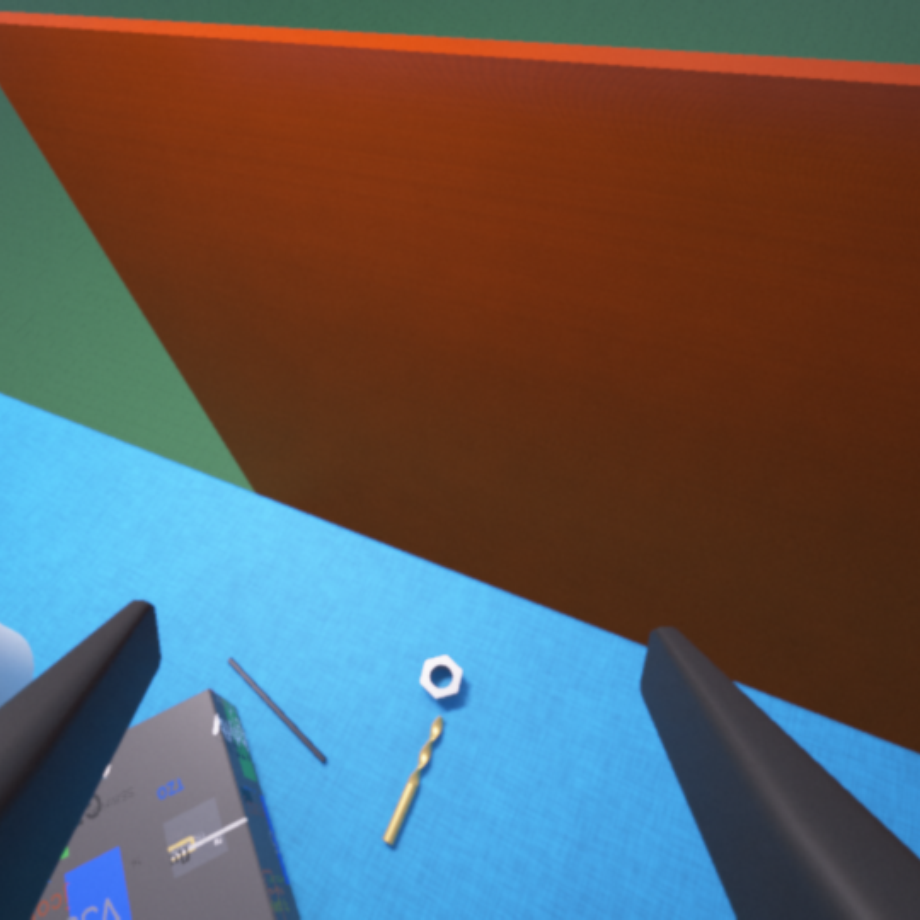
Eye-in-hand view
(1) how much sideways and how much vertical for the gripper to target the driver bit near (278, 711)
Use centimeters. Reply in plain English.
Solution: Lining up the fingers on the driver bit near (278, 711) means moving them 6.6 centimetres left and 18.1 centimetres down.
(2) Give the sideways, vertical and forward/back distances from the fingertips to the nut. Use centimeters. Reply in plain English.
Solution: To bring the fingertips to the nut, the gripper must move 1.8 centimetres right, 15.7 centimetres down and 18.4 centimetres forward.
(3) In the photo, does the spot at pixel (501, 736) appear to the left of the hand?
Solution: Nope.
